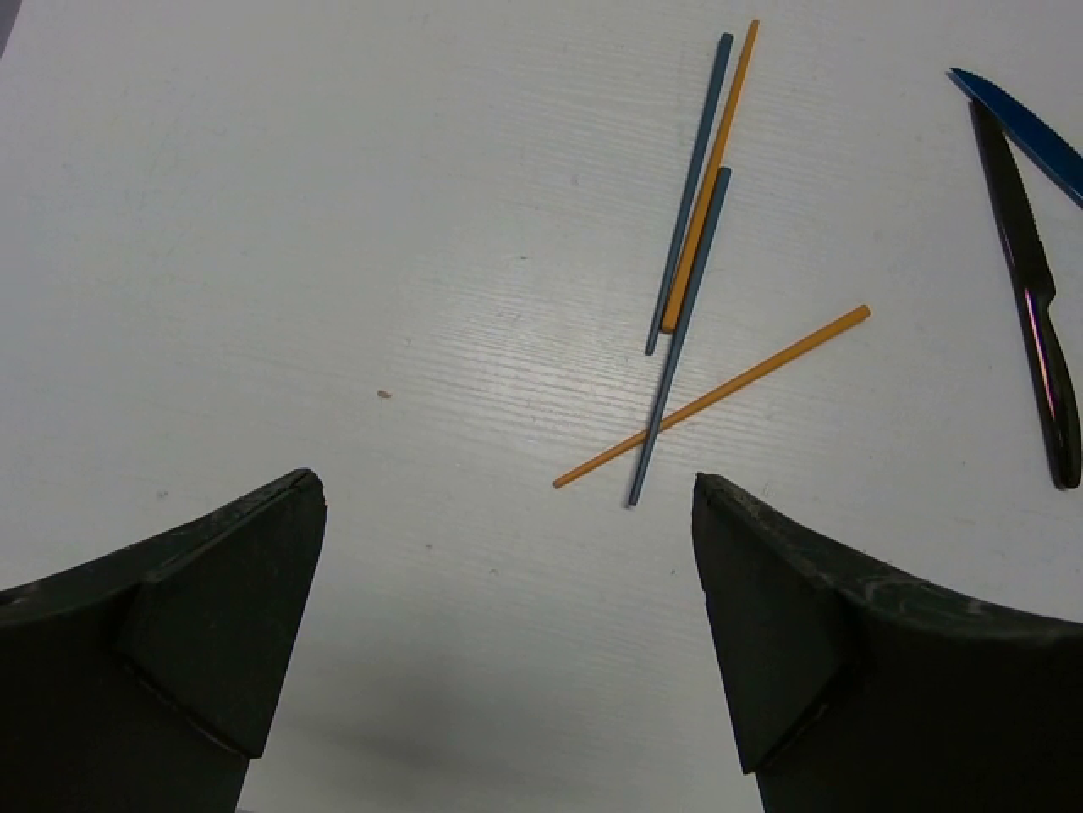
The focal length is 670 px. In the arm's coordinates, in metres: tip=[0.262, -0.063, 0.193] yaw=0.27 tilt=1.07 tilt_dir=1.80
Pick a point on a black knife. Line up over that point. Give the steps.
Black knife: at (1033, 278)
Going straight down, the gripper lands at: (497, 513)
Gap right in the image ≈ 0.284 m
Gap up in the image ≈ 0.122 m
Image right, in the arm's axes = (cos(yaw), sin(yaw)) = (cos(0.27), sin(0.27)) = (0.964, 0.267)
Image up, in the arm's axes = (-sin(yaw), cos(yaw)) = (-0.267, 0.964)
Move = gap right × image right + gap up × image up = 0.284 × (0.964, 0.267) + 0.122 × (-0.267, 0.964) = (0.241, 0.193) m
Goal = tip + move = (0.262, -0.063) + (0.241, 0.193) = (0.503, 0.130) m
Length of the move = √(0.241² + 0.193²) = 0.309 m
Already lined up (within 0.02 m)? 0.309 ≥ 0.02, so no
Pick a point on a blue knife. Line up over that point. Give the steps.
Blue knife: at (1028, 131)
Going straight down, the gripper lands at: (497, 513)
Gap right in the image ≈ 0.292 m
Gap up in the image ≈ 0.208 m
Image right, in the arm's axes = (cos(yaw), sin(yaw)) = (cos(0.27), sin(0.27)) = (0.964, 0.267)
Image up, in the arm's axes = (-sin(yaw), cos(yaw)) = (-0.267, 0.964)
Move = gap right × image right + gap up × image up = 0.292 × (0.964, 0.267) + 0.208 × (-0.267, 0.964) = (0.226, 0.278) m
Goal = tip + move = (0.262, -0.063) + (0.226, 0.278) = (0.488, 0.215) m
Length of the move = √(0.226² + 0.278²) = 0.358 m
Already lined up (within 0.02 m)? 0.358 ≥ 0.02, so no
